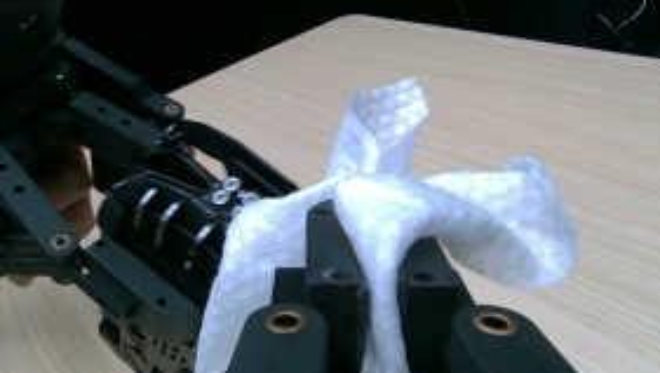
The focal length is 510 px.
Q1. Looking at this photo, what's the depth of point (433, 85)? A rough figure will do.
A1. 19in

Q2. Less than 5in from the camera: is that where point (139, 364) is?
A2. No

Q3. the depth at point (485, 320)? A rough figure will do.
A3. 3in

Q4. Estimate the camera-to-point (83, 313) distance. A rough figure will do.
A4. 12in

